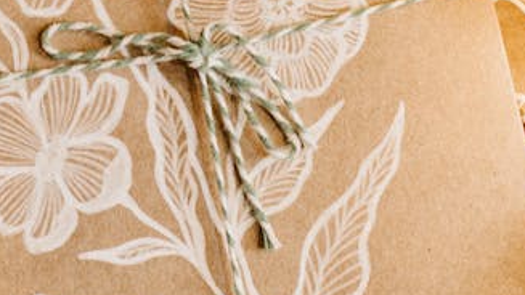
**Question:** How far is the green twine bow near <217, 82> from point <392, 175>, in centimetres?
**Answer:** 5.8 centimetres.

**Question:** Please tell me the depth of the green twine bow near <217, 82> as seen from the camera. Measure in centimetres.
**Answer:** 36.8 centimetres.

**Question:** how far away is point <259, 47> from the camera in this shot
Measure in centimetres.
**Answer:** 37.5 centimetres.

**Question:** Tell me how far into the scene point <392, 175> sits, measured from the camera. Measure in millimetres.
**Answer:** 380 millimetres.

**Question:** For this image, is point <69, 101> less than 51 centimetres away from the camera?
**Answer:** Yes.

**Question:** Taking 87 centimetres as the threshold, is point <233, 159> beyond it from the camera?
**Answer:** No.

